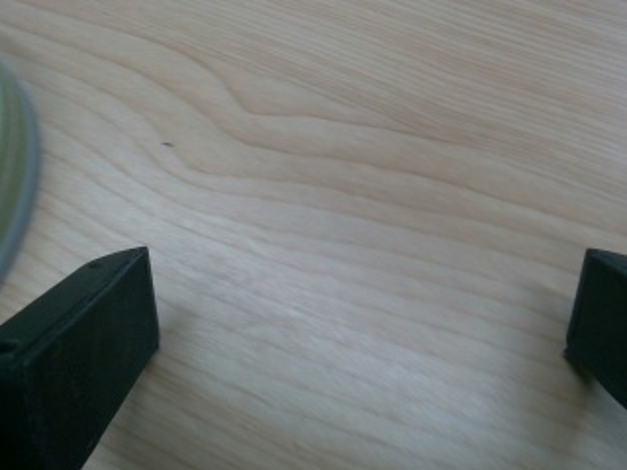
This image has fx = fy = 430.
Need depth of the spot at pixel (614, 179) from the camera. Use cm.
I'd estimate 11.4 cm.
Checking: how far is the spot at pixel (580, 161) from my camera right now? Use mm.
Estimated at 117 mm.
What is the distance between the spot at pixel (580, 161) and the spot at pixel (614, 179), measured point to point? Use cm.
~1.0 cm
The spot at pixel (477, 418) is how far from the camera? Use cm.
Approximately 8.9 cm.
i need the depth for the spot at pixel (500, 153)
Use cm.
The camera is 11.9 cm from the spot at pixel (500, 153).
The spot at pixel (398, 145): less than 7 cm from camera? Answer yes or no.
no
